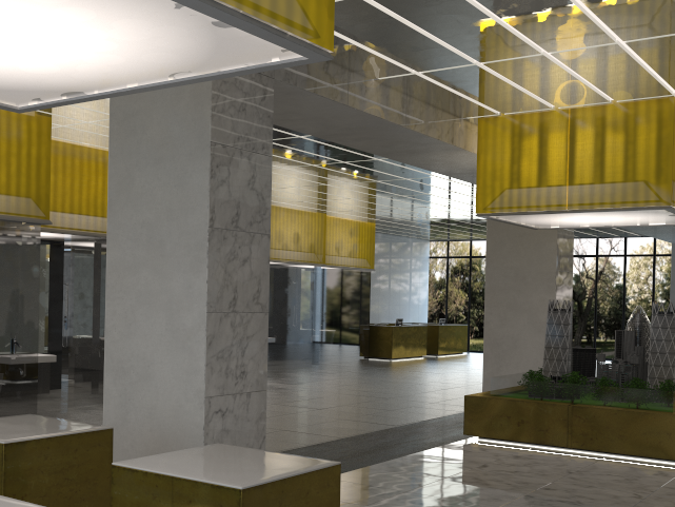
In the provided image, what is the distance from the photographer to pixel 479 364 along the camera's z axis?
40.5 metres

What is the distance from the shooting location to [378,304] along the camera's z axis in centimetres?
4605

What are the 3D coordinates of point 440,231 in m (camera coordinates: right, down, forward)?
(4.59, -0.98, 44.53)

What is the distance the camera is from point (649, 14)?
1162 cm

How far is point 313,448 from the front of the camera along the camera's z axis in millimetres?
15587

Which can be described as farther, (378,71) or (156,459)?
(378,71)

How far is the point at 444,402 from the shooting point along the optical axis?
24.3 m

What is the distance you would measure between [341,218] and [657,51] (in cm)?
2480

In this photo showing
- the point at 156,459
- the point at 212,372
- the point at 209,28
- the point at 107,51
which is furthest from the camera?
the point at 212,372

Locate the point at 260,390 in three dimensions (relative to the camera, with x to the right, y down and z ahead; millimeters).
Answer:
(-971, 1743, 11508)

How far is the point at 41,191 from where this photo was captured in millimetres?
16264

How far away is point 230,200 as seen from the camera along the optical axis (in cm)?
1094

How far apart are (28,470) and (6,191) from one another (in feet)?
28.5

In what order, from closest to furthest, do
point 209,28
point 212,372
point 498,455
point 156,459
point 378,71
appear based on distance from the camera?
point 209,28, point 156,459, point 212,372, point 378,71, point 498,455

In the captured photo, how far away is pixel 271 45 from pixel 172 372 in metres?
5.74

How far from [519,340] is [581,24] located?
479 inches

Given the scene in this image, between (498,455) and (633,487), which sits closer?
(633,487)

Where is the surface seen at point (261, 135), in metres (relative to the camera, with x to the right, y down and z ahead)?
(-0.96, -1.49, 11.58)

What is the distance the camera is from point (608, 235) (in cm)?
4648

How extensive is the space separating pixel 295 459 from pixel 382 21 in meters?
5.84

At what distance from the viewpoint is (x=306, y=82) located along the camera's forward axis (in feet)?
41.3

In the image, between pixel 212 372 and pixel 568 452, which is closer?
pixel 212 372

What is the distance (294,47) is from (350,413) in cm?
1569
